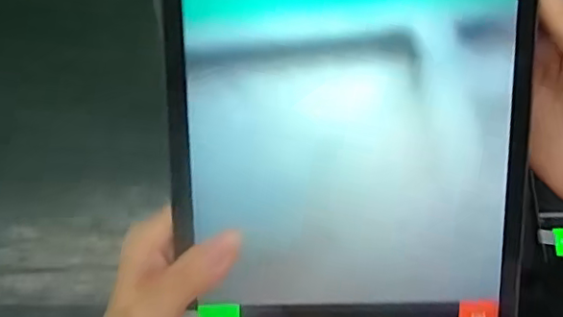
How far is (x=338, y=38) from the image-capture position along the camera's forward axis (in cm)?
25.7

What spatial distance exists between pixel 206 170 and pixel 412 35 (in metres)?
0.114

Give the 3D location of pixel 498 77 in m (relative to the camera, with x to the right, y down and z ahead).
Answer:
(0.099, -0.037, 0.253)

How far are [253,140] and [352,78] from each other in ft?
0.177

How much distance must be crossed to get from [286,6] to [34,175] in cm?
36.7

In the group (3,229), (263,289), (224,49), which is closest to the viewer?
(224,49)

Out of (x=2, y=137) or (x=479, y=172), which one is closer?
(x=479, y=172)

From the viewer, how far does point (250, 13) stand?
9.99 inches

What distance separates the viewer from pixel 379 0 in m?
0.250

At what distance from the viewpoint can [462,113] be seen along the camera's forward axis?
259 mm

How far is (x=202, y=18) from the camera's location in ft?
0.835

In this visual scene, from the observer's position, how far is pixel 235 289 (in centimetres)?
29.7

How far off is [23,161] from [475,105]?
41.8cm

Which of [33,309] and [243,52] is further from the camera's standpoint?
[33,309]

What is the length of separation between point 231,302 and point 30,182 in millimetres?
310

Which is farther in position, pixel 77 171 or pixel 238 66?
pixel 77 171

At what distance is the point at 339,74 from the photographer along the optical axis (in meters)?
0.262

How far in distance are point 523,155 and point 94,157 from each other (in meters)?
0.404

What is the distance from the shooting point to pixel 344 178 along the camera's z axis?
0.901 ft

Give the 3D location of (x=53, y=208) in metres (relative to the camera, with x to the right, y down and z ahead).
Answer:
(-0.194, 0.040, 0.548)

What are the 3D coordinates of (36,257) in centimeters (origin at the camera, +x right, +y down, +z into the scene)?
(-20.3, 8.1, 54.1)

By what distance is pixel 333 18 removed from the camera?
0.254 metres

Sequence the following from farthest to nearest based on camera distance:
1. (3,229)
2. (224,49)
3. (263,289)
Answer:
1. (3,229)
2. (263,289)
3. (224,49)
